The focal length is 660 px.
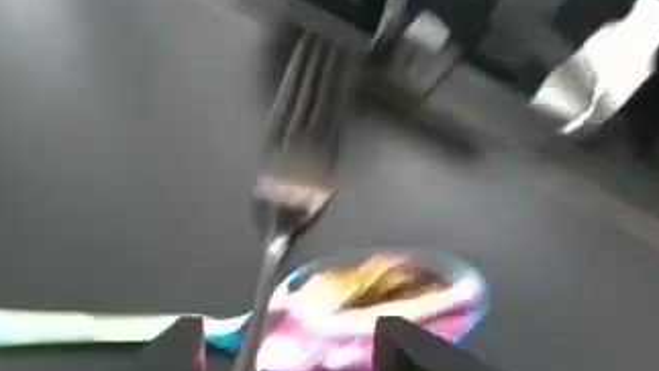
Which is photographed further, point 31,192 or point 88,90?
point 88,90

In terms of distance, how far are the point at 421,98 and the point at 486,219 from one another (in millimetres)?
47

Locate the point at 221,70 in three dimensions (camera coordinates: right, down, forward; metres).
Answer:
(-0.036, -0.037, 0.215)

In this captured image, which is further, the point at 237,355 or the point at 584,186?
the point at 584,186

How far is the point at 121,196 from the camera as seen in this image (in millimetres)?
179

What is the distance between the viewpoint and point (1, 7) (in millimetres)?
223

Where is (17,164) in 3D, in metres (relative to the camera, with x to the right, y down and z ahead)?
(-0.090, -0.007, 0.182)

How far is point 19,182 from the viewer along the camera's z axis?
178 mm

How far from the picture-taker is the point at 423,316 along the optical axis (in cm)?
15.7

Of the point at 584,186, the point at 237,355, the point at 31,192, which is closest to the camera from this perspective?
the point at 237,355

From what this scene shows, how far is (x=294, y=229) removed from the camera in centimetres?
17.8

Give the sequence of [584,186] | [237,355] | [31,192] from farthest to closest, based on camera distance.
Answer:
[584,186] > [31,192] > [237,355]

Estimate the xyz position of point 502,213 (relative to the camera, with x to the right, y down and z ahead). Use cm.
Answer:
(4.6, 0.8, 18.8)

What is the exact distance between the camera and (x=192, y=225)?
6.92 inches

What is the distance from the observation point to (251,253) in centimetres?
17.2

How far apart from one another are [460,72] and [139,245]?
0.118 meters

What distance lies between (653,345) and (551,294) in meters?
0.025

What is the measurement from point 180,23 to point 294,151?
0.070m

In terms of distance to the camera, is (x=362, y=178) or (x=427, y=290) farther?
(x=362, y=178)

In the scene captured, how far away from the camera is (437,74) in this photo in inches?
8.70

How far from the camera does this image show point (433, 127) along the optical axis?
207 millimetres

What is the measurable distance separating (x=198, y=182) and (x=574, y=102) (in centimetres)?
11.9

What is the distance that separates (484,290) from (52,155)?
0.410 feet
